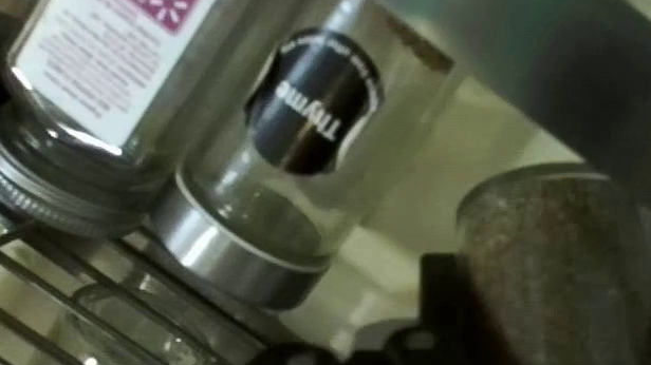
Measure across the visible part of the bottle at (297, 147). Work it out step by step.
Real size: about 4.5 cm
Opposite edges: (214, 86), (374, 204)
Size in the image = sqrt((374 - 214)^2 + (204 - 86)^2) = 199 px
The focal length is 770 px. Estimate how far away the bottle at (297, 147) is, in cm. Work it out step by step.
Distance from the camera = focal length * real size / size in the image = 770 * 4.5 / 199 = 17.4 cm
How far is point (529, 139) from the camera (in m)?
0.217
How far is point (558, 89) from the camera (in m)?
0.129
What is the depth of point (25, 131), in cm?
18.0
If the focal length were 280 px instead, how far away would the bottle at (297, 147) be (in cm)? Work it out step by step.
Distance from the camera = focal length * real size / size in the image = 280 * 4.5 / 199 = 6.3 cm
